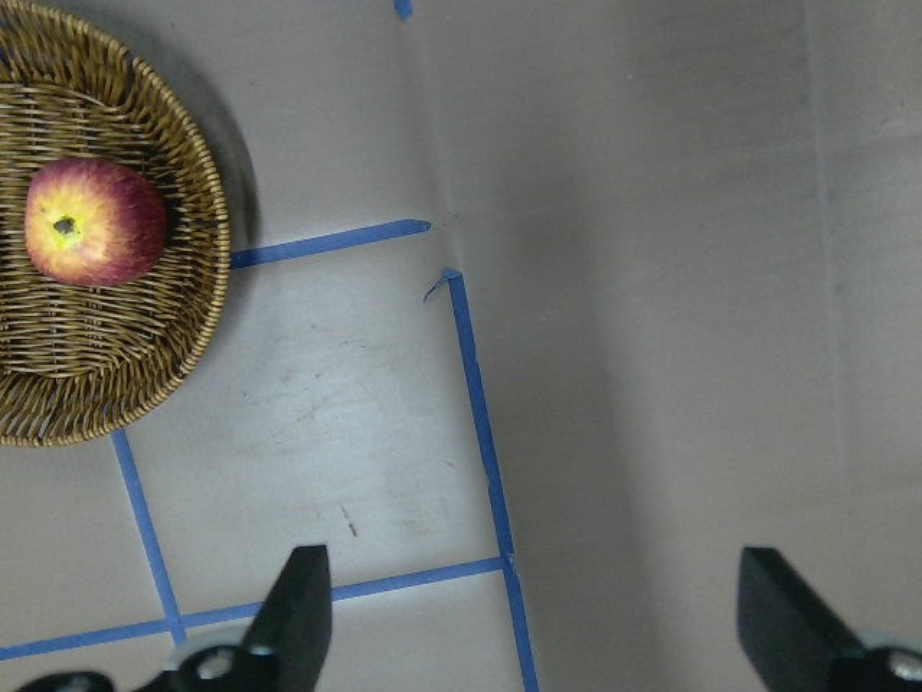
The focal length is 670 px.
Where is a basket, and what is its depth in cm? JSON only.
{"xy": [91, 356], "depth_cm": 41.9}
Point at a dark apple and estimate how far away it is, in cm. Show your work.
Position in the image: (94, 212)
Edge pixels: (95, 159), (95, 284)
Size in the image = 284 - 159 = 125 px
Real size ~ 6.5 cm
Distance = focal length * real size / size in the image = 670 * 6.5 / 125 = 34.8 cm
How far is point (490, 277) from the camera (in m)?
0.424
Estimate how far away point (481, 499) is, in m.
0.454
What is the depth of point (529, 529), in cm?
46.0
